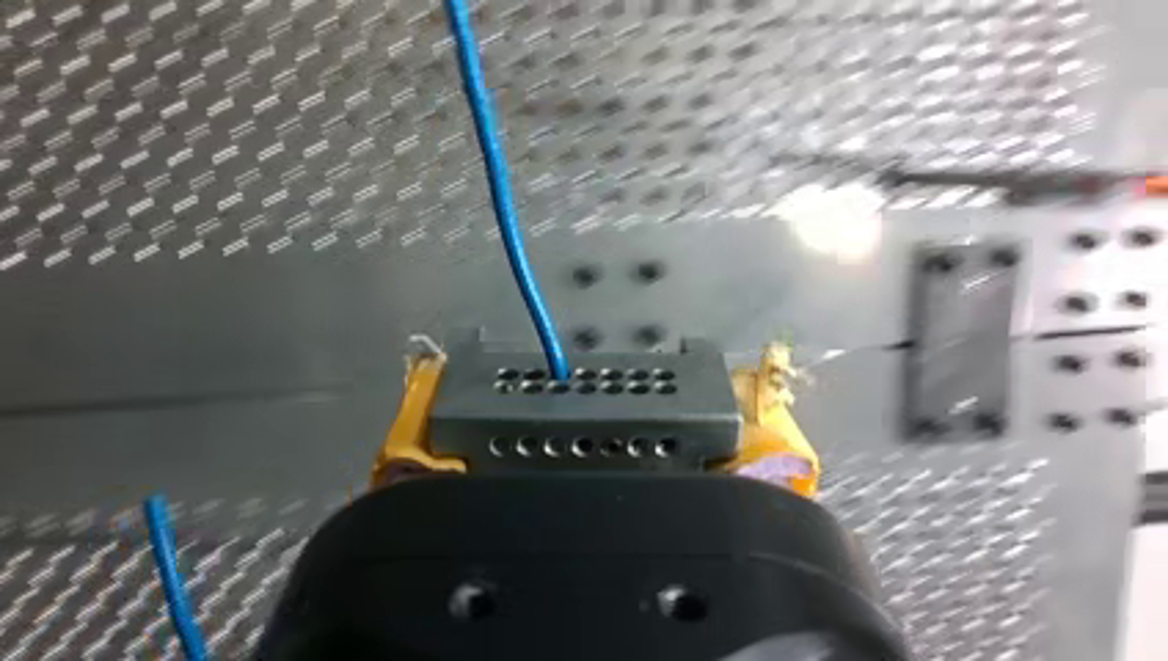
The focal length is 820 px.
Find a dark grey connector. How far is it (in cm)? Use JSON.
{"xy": [579, 422], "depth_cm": 11.5}
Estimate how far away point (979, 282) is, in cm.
39.8
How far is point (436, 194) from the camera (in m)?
0.378
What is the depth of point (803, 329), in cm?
40.2
